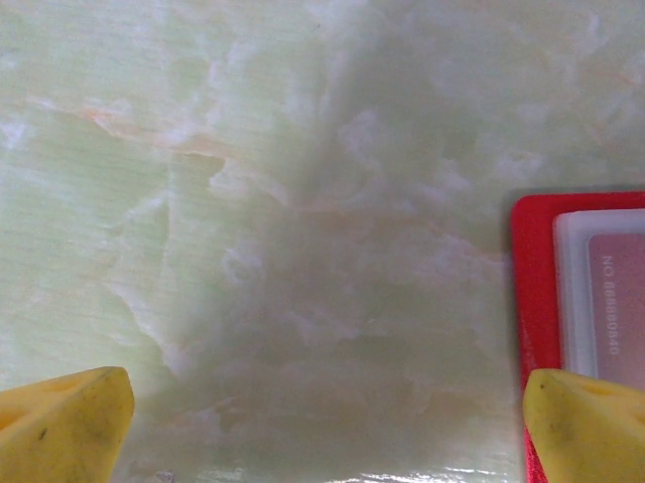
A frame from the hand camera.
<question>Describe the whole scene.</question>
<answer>Two yellow gripper fingers come in from the lower corners over a pale green, marble-patterned surface. At the right edge is a partly visible red object with rounded corners, holding a card-like piece behind a clear or whitish layer. A soft shadow falls across much of the surface.</answer>
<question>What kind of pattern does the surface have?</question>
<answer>It has a marble-like pattern of pale green with white clouding and orange-brown veins.</answer>
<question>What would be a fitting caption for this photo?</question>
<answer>A gripper reaches toward a red item on a marbled surface.</answer>
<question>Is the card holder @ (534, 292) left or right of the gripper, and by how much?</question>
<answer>From here, 6.0 centimetres right.</answer>
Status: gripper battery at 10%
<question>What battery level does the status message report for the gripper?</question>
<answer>The gripper battery is reported at 10%.</answer>
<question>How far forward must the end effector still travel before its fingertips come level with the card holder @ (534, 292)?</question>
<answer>2.5 centimetres along the approach axis.</answer>
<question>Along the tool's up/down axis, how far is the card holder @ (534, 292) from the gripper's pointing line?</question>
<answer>Should be 0.4 centimetres up.</answer>
